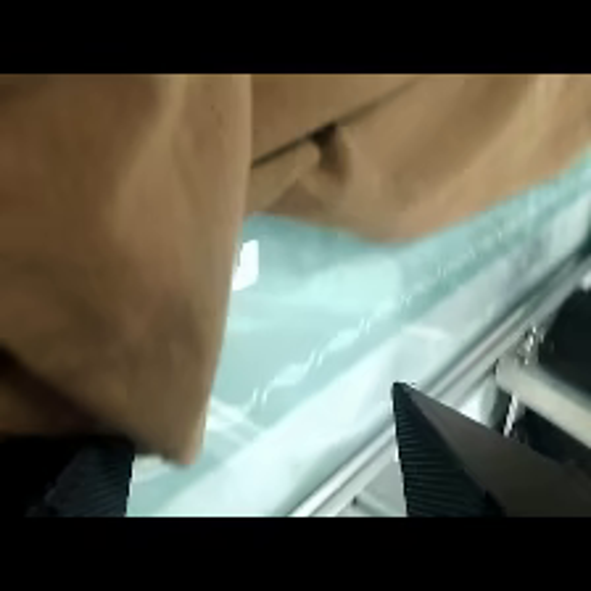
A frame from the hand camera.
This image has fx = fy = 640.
quick check: the spot at pixel (x=587, y=304) or the spot at pixel (x=423, y=215) closer to cam? the spot at pixel (x=423, y=215)
Report the depth value at the spot at pixel (x=481, y=357). about 40.7 centimetres
Depth reading at the spot at pixel (x=449, y=114)? about 26.9 centimetres
So how far is the spot at pixel (x=225, y=494) from the spot at pixel (x=587, y=304)? about 34.7 centimetres
Where along the depth axis is the spot at pixel (x=236, y=470), counting from the camera? about 24.0 centimetres
How far does the camera sit from the spot at pixel (x=225, y=494)? about 23.9 centimetres
I want to know how far the spot at pixel (x=307, y=246) is from the camera. about 23.1 centimetres
Could you tell me how far apart the spot at pixel (x=307, y=246) and the spot at pixel (x=449, y=114) really are? about 9.4 centimetres
